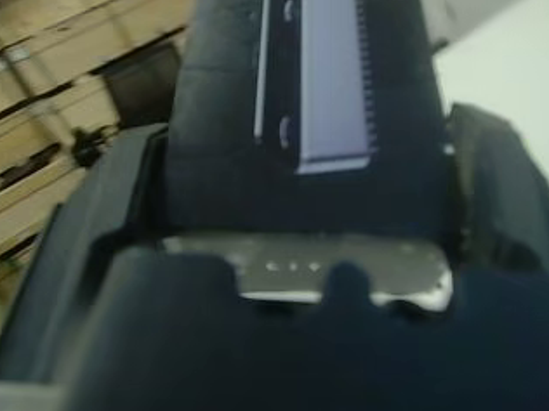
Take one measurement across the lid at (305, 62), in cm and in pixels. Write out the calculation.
Physical size ≈ 5.1 cm
Edges: (184, 56), (431, 69)
Size in pixels = √((431 − 184)² + (69 − 56)²) = 247 px
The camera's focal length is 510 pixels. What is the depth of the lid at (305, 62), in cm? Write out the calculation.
Distance = focal length × physical size ÷ size in pixels = 510 × 5.1 ÷ 247 = 10.5 cm
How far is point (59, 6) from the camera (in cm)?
225.1
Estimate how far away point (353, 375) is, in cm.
4.8
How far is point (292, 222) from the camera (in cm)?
8.7
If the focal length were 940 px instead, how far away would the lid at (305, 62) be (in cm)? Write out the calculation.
Distance = focal length × physical size ÷ size in pixels = 940 × 5.1 ÷ 247 = 19.4 cm
